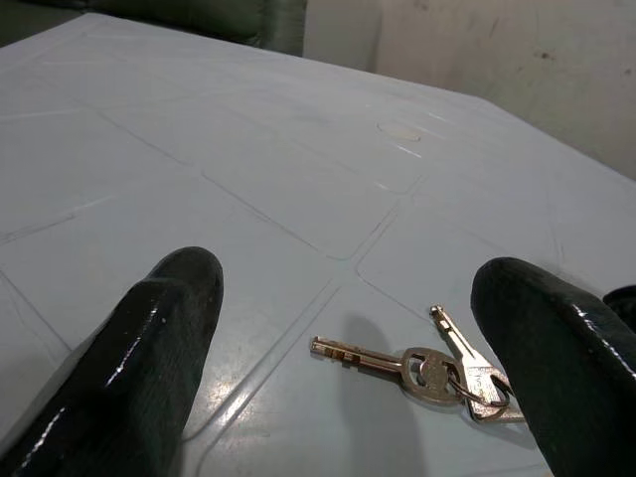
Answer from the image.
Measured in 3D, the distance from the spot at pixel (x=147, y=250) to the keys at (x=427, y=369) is 12 cm.
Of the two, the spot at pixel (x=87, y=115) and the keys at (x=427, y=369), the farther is the spot at pixel (x=87, y=115).
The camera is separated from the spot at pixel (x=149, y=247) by 17 cm.
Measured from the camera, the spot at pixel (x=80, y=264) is 15 cm away.
